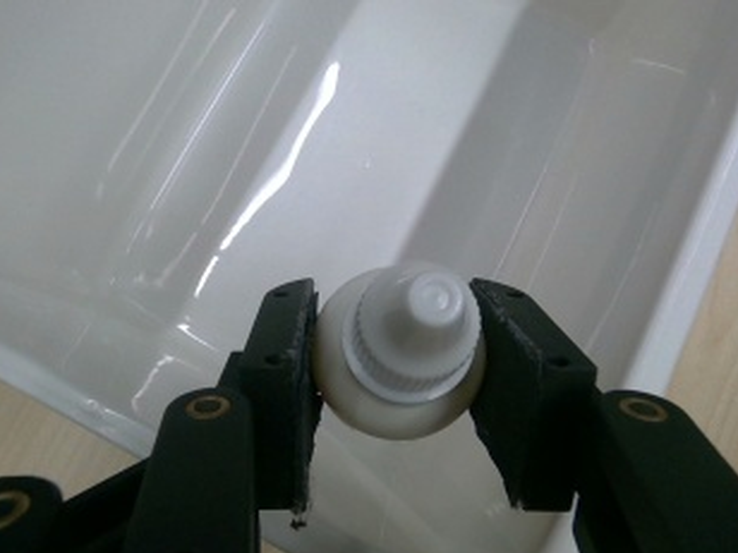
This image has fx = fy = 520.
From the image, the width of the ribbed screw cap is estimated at 2.1 cm.
